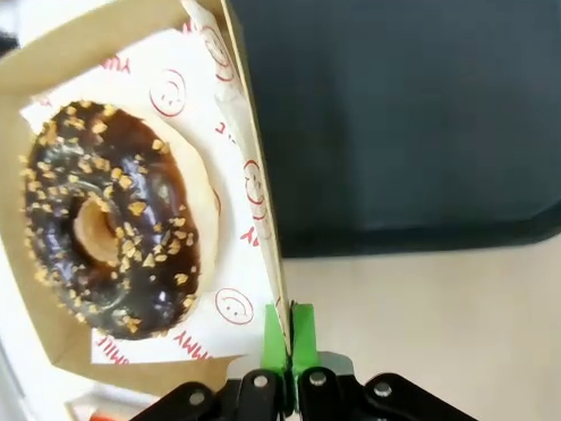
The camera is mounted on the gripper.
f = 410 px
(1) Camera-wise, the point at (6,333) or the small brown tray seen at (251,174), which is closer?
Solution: the small brown tray seen at (251,174)
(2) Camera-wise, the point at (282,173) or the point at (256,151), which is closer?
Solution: the point at (256,151)
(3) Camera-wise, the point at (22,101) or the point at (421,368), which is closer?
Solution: the point at (22,101)
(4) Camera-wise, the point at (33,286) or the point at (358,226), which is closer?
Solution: the point at (33,286)
